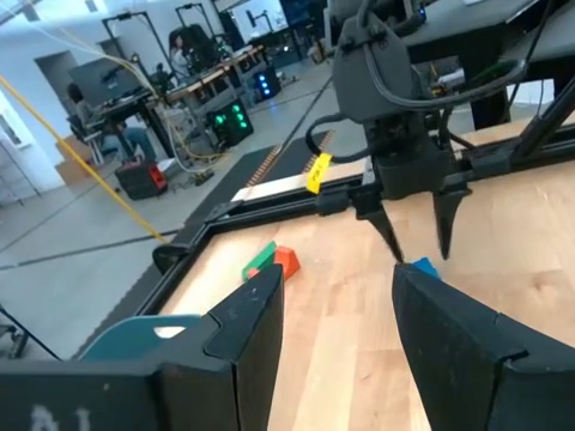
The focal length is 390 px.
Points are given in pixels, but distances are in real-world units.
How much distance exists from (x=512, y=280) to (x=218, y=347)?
1.212 ft

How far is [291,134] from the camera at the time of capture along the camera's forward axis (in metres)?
4.036

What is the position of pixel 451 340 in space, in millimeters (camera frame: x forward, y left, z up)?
(71, -31, -23)

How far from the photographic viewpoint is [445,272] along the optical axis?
398 mm

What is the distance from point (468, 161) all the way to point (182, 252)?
1.484 ft

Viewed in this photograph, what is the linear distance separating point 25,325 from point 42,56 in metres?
3.887

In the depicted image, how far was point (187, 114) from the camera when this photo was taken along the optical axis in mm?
4692

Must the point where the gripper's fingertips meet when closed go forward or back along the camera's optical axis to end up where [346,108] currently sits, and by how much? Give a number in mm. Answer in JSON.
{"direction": "forward", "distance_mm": 183}

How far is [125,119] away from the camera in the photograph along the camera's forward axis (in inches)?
168.98

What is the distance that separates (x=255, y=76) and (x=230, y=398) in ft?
18.778

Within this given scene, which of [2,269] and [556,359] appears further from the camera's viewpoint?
[2,269]

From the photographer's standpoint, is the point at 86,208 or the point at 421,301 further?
the point at 86,208

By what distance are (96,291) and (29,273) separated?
4.423ft

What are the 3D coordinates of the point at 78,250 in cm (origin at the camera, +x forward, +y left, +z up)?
(360.2, 191.7, -32.5)

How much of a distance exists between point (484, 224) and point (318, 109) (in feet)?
13.475

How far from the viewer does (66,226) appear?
441.0 centimetres

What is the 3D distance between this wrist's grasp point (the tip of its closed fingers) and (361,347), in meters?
0.274

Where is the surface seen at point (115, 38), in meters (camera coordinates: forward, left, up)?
(4.772, 2.087, 2.150)

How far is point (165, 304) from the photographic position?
1.824ft

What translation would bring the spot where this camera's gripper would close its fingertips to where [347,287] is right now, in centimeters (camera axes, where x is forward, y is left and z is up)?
(32.7, -5.5, -6.2)

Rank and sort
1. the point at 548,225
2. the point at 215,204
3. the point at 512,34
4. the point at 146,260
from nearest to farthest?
the point at 548,225, the point at 512,34, the point at 146,260, the point at 215,204

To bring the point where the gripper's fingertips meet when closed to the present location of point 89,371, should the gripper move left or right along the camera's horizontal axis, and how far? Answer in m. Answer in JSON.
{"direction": "left", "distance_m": 0.031}

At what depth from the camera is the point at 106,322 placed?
2.318 meters

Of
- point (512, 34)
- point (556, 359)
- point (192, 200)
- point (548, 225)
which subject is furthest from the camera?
point (192, 200)

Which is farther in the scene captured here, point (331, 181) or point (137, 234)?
point (137, 234)

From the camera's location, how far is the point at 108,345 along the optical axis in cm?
39.1

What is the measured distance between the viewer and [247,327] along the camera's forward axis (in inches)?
2.71
